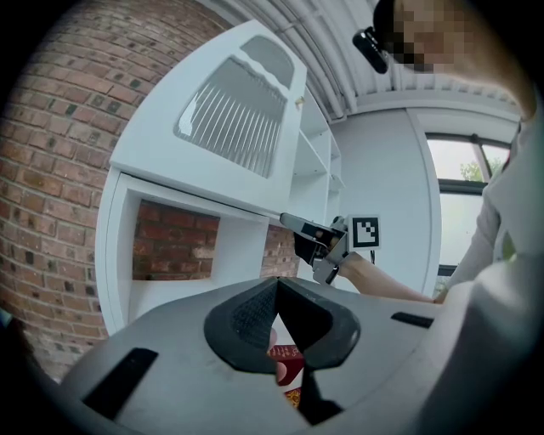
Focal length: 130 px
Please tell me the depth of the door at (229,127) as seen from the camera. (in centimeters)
I'd say 19.3 centimeters.
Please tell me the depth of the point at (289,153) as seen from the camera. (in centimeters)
I'd say 30.4 centimeters.
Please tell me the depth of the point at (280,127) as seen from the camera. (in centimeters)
I'd say 28.4 centimeters.
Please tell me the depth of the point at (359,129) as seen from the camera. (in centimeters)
I'd say 108.1 centimeters.
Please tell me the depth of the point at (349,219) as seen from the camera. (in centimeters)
I'd say 20.0 centimeters.
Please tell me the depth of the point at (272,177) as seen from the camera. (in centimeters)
I'd say 26.5 centimeters.
